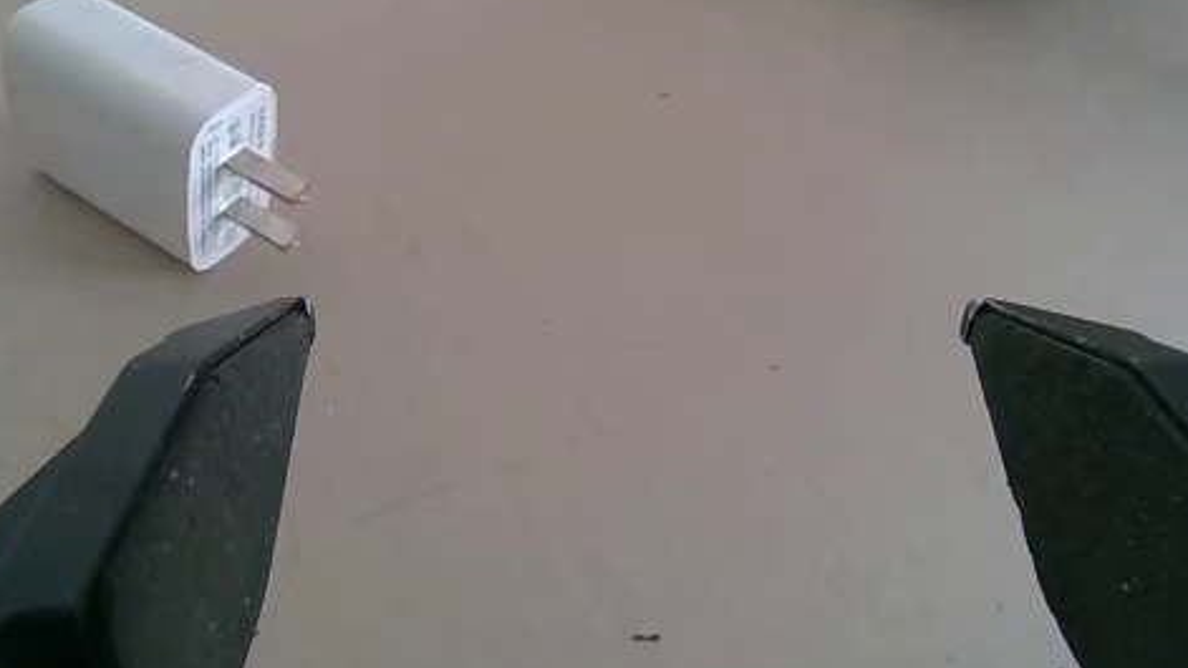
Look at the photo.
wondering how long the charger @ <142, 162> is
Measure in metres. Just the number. 0.059
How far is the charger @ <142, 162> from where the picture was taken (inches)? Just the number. 7.5
